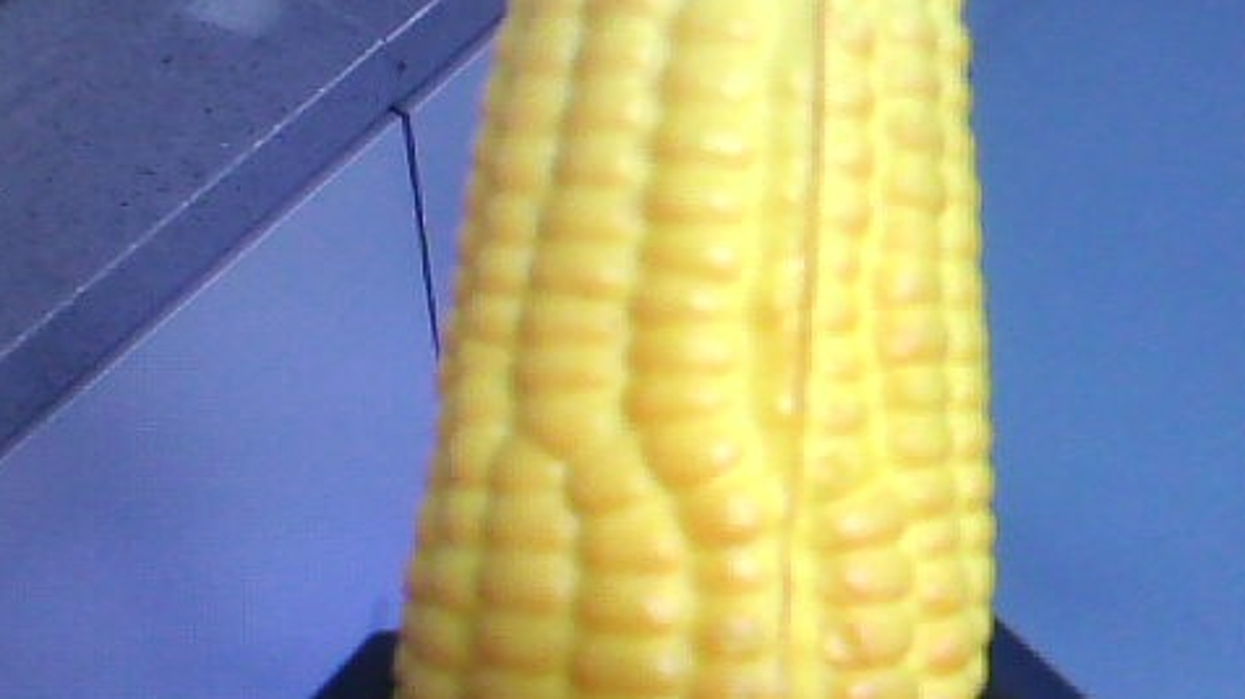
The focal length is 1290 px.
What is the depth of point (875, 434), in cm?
9.1
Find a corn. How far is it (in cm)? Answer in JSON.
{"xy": [695, 619], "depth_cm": 8.5}
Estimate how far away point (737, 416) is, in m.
0.09
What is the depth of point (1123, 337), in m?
1.40
